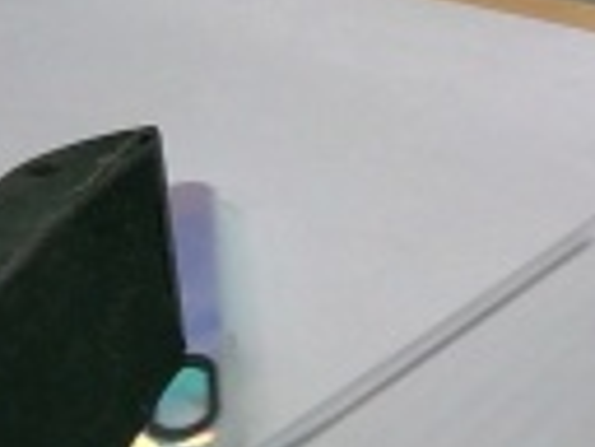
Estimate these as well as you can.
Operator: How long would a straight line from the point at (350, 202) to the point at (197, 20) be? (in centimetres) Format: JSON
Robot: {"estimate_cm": 25}
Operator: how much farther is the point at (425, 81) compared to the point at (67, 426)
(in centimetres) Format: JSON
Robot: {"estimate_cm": 40}
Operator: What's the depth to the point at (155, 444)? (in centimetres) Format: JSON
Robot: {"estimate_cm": 27}
